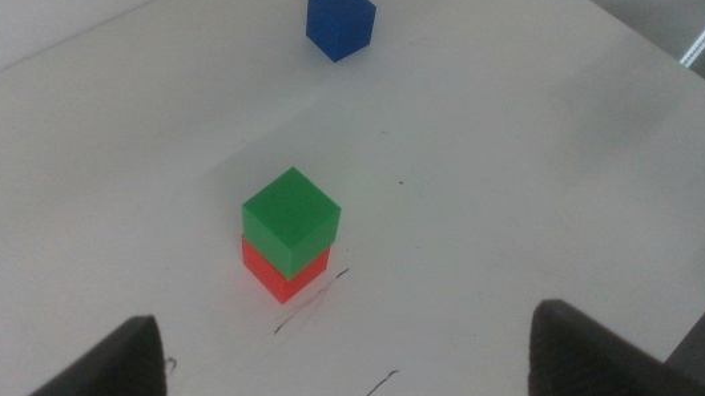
Estimate, in the real 3D scene, the distance from the surface at (116, 277) to the surface at (101, 364). Answer in inches. Reply in plain English.
Straight-line distance, the surface at (116, 277) to the surface at (101, 364): 16.7 inches.
What depth does the camera see the surface at (101, 364) at? Answer in inches. Answer in a sentence.
The depth of the surface at (101, 364) is 3.7 inches.
Taking depth into account, what's the distance between the surface at (589, 379) and the surface at (16, 344)? Answer in inches. Answer in a sentence.
Going straight from the surface at (589, 379) to the surface at (16, 344) covers 18.4 inches.
Depth of the surface at (116, 277) from the viewer? Answer in inches. Answer in a sentence.
The surface at (116, 277) is at a depth of 19.2 inches.
closer to camera: the surface at (589, 379) or the surface at (127, 153)? Answer in a sentence.
In this photo, of the surface at (589, 379) and the surface at (127, 153), the one closer to the camera is the surface at (589, 379).
How far is the surface at (672, 282) from me, looking through this camera? Answer in inches. Answer in a sentence.
From where the picture was taken, the surface at (672, 282) is about 20.8 inches away.
How far from the camera would you say the surface at (490, 383) is? Answer in inches. Answer in a sentence.
Looking through the camera, the surface at (490, 383) is about 18.3 inches away.
Given 9 inches, is the surface at (16, 344) nearer the camera than that? Answer yes or no.
no
